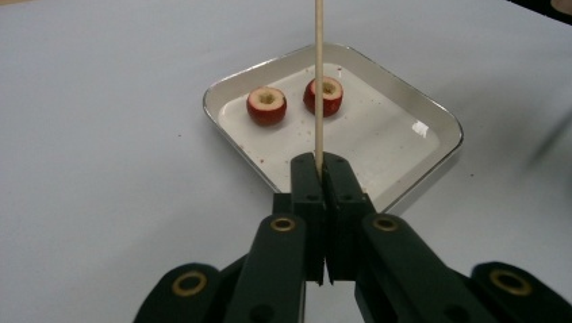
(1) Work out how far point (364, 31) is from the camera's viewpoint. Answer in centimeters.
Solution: Close to 32.7 centimeters.
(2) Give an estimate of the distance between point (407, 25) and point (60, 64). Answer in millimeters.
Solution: 360 millimeters or so.
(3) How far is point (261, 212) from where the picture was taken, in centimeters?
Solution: The depth is 17.7 centimeters.
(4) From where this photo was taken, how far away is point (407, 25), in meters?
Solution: About 0.346 meters from the camera.
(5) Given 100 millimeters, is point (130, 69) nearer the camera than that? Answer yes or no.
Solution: no
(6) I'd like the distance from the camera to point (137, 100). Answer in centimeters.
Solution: Approximately 22.9 centimeters.
